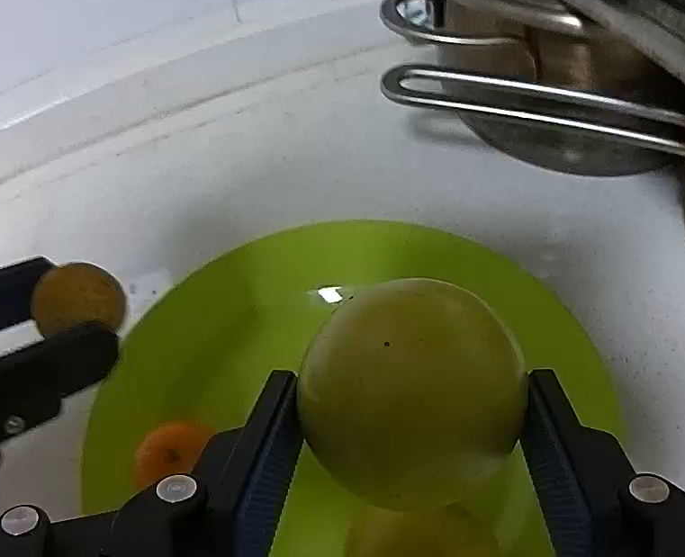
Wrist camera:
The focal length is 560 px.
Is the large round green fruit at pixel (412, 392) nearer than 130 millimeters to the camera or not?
Yes
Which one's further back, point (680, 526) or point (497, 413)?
Point (497, 413)
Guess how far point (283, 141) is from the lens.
~351 millimeters
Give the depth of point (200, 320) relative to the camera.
~253 millimeters
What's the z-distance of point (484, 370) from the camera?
~95 millimeters
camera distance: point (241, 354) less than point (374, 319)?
No
